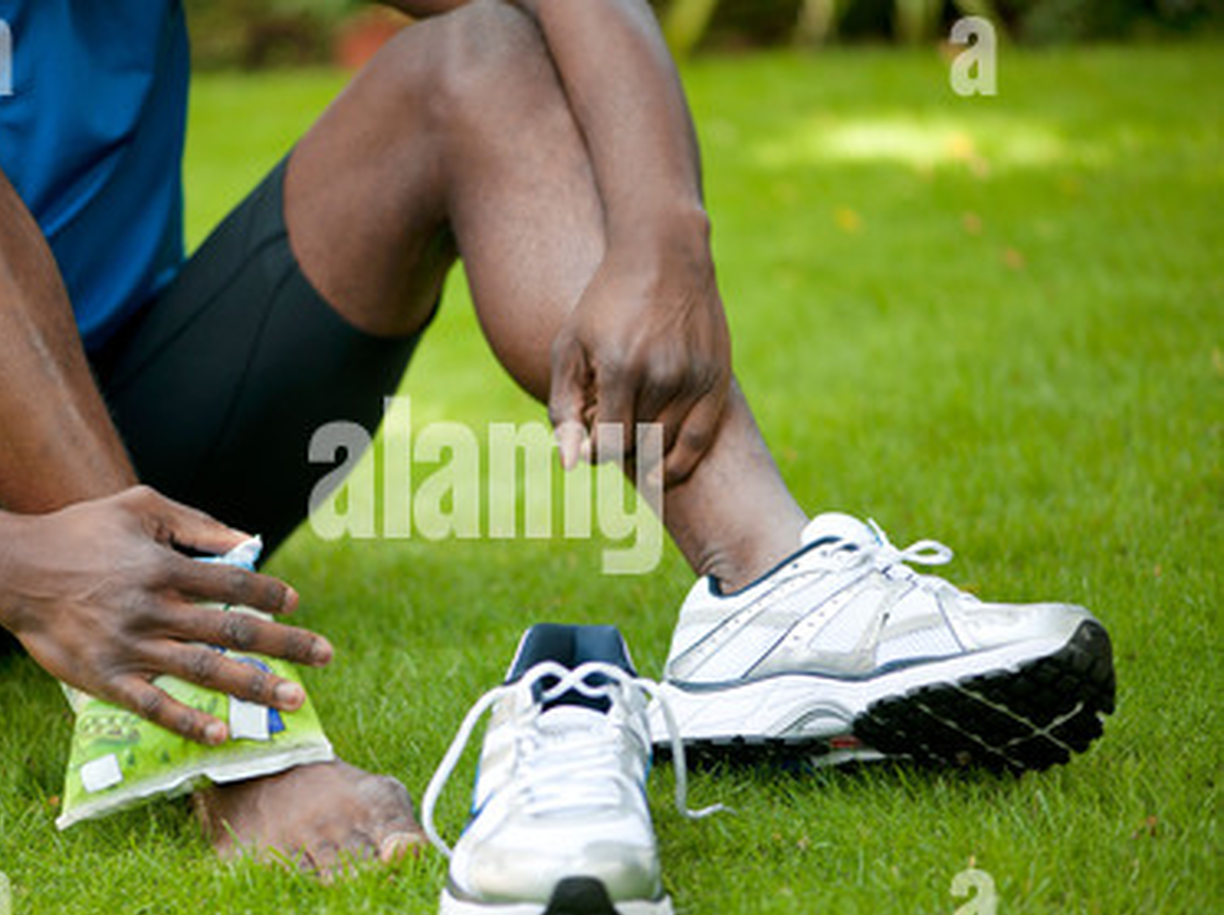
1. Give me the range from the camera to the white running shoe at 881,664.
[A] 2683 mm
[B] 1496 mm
B
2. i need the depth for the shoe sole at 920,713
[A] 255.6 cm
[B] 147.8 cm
B
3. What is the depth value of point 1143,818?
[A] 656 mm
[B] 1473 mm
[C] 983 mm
B
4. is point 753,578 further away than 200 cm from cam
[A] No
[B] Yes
A
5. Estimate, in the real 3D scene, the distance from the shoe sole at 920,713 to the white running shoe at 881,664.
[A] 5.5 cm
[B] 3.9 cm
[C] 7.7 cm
B
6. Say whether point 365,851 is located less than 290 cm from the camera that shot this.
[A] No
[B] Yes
B
